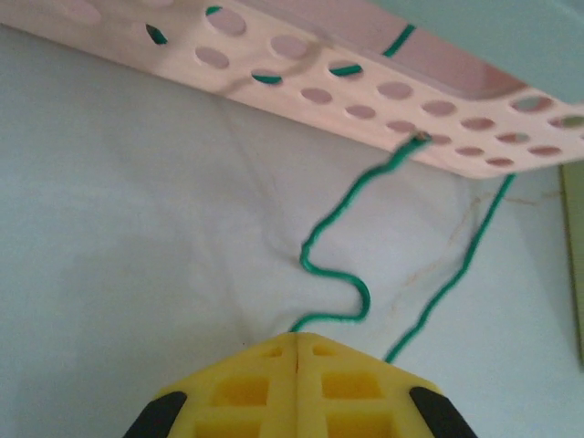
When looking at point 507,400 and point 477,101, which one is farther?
point 507,400

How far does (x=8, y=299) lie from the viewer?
86 millimetres

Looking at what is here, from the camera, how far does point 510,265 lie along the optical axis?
0.506ft

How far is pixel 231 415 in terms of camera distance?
0.060 m

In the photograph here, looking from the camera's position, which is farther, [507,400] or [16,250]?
[507,400]

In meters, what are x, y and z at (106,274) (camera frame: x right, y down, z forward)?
(-0.049, 0.015, 0.095)

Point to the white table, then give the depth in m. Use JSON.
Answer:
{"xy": [119, 227], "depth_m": 0.097}

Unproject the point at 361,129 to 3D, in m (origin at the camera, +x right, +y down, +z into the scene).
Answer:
(0.022, -0.029, 0.115)

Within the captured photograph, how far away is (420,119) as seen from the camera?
0.101 metres

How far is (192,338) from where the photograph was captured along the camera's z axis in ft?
0.330

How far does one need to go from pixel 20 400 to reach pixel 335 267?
91mm

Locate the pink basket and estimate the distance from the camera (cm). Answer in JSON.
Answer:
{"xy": [364, 91], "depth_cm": 9.0}

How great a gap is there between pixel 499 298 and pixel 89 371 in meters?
0.150

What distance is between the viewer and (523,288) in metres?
0.155

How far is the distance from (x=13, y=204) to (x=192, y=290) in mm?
49

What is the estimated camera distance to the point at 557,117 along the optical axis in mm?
89

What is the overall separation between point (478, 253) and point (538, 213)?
0.045m

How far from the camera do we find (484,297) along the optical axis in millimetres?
146
